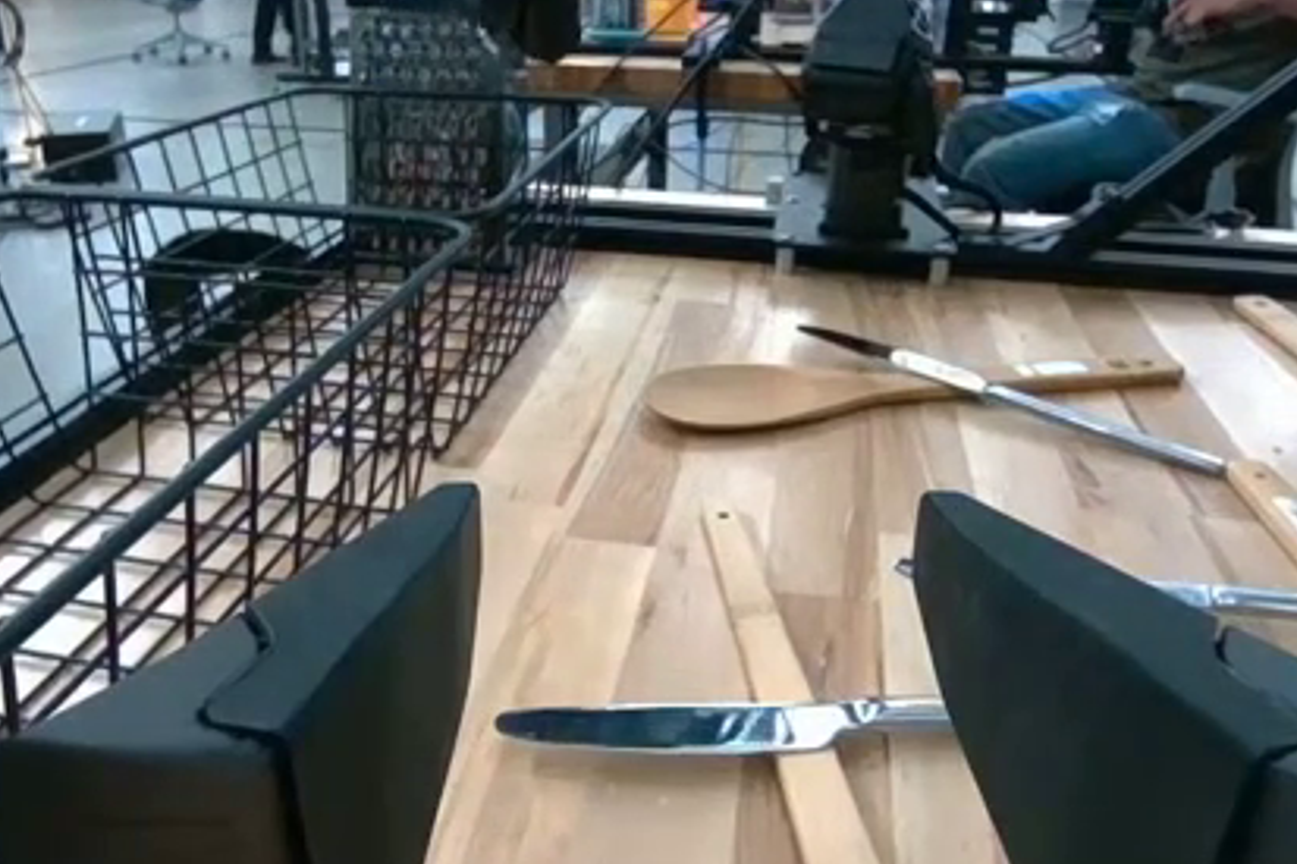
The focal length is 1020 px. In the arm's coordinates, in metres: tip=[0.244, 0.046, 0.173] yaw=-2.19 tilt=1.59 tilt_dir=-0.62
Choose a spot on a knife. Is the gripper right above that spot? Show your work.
Knife: at (727, 727)
Going straight down, the gripper lands: below the image
Gap right in the image ≈ 0.025 m
Gap up in the image ≈ 0.163 m
Image right, in the arm's axes = (cos(yaw), sin(yaw)) = (cos(-2.19), sin(-2.19)) = (-0.580, -0.814)
Image up, in the arm's axes = (-sin(yaw), cos(yaw)) = (0.814, -0.580)
Move = gap right × image right + gap up × image up = 0.025 × (-0.580, -0.814) + 0.163 × (0.814, -0.580) = (0.118, -0.115) m
Target = tip + move = (0.244, 0.046) + (0.118, -0.115) = (0.362, -0.069) m
Length of the move = √(0.118² + (-0.115)²) = 0.165 m
Lined up (within 0.02 m)? 0.165 ≥ 0.02, so no
